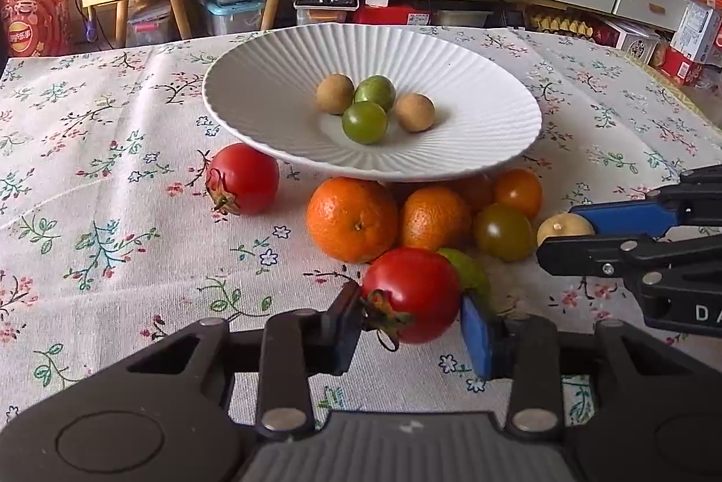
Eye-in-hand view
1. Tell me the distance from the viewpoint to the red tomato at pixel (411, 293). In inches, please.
Approximately 5.6in.
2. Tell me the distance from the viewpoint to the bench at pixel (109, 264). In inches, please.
Approximately 6.8in.
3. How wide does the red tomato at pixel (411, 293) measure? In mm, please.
Approximately 35mm.
